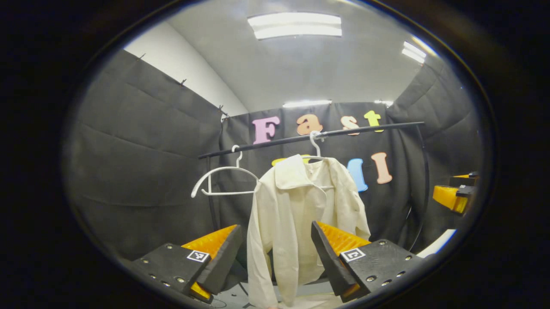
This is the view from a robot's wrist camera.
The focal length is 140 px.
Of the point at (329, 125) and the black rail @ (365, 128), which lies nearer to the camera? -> The black rail @ (365, 128)
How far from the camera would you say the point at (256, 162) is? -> Approx. 122.0 centimetres
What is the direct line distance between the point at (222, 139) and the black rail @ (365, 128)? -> Approx. 130.2 centimetres
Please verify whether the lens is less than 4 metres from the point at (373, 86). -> Yep
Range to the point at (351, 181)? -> Approx. 39.4 centimetres
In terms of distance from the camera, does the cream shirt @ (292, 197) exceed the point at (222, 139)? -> Nope
